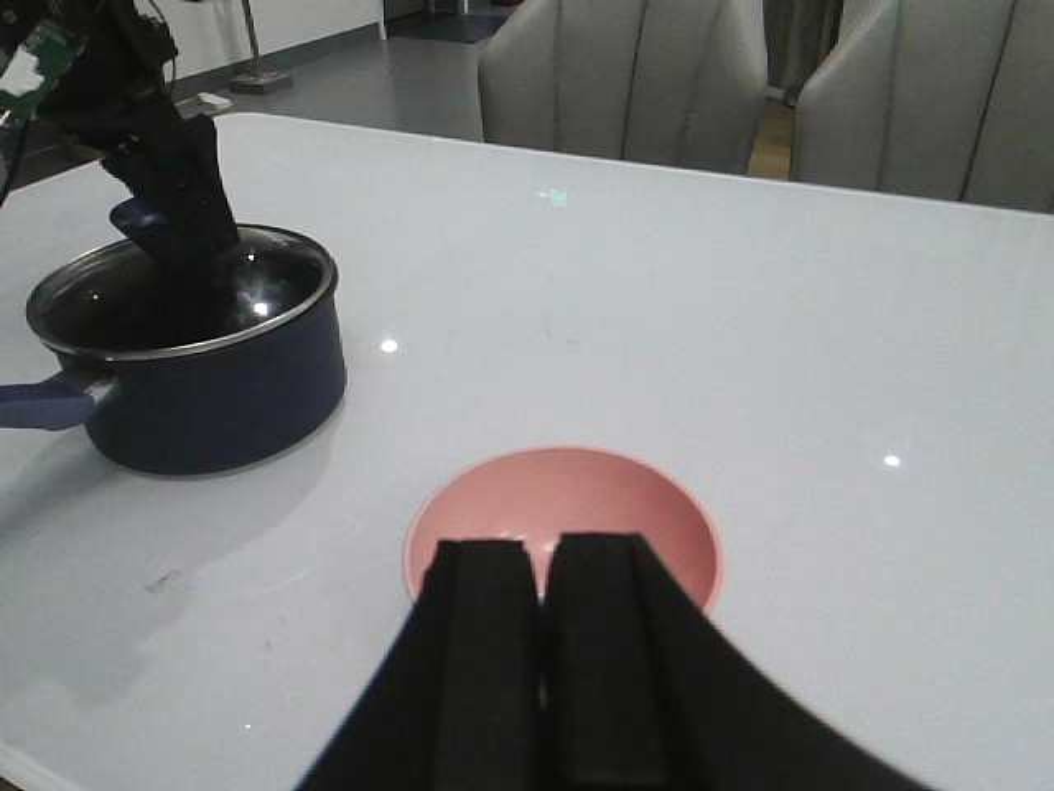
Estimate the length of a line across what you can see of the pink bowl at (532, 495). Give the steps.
Actual size ≈ 13.2 cm
Edge pixels: (415, 516), (715, 533)
Size in the image = √((715 − 415)² + (533 − 516)²) = 300 px
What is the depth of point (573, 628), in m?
0.094
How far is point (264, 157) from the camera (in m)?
0.973
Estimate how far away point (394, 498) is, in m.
0.459
